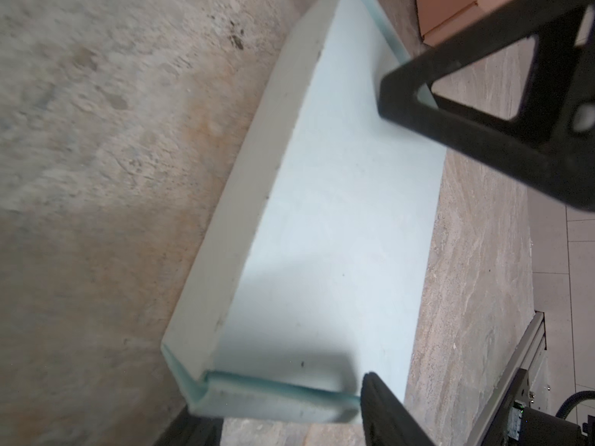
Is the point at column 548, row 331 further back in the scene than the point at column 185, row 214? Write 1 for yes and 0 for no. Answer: 1
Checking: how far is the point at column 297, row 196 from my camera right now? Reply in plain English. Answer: Roughly 8.3 cm from the viewpoint.
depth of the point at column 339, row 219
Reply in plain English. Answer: Somewhere near 9.4 cm.
